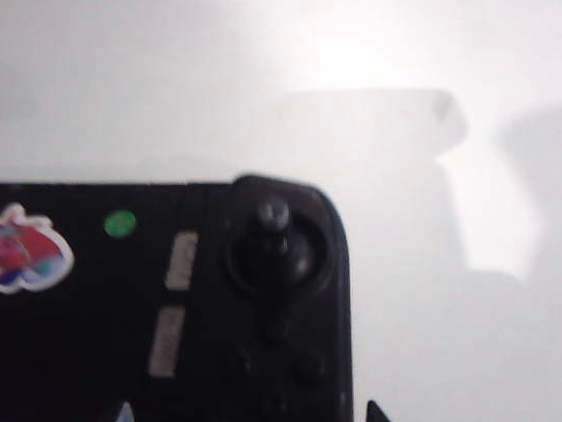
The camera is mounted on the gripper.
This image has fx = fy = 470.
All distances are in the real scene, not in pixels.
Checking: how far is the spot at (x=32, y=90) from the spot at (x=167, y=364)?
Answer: 16.9 centimetres
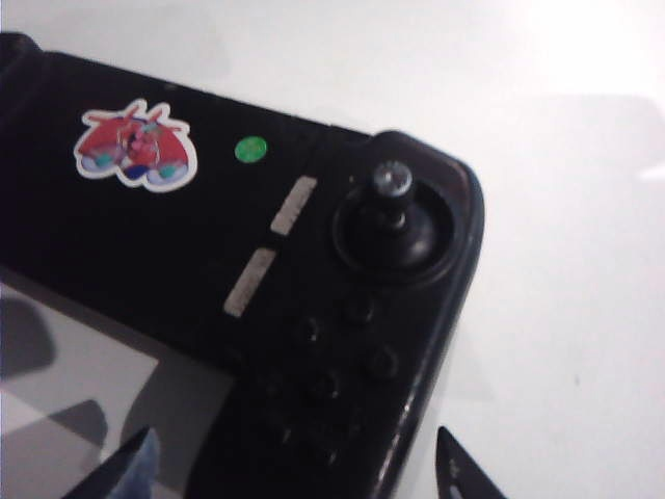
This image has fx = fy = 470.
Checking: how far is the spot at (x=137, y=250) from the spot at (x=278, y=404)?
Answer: 6.3 centimetres
